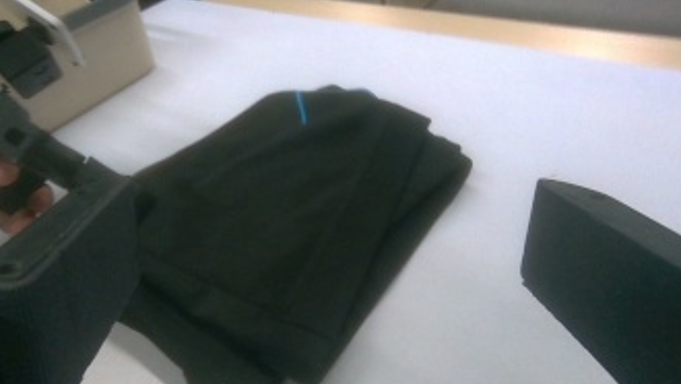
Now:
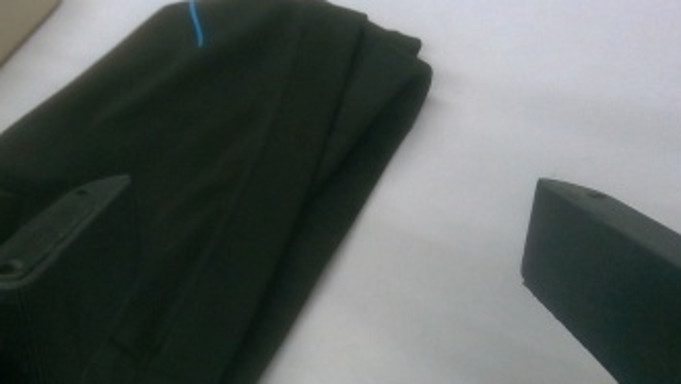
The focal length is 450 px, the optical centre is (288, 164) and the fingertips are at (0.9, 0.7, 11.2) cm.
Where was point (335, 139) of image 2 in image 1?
[406, 195]
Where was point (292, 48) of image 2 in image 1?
[378, 133]
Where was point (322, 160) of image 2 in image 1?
[397, 207]
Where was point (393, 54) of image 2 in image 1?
[447, 148]
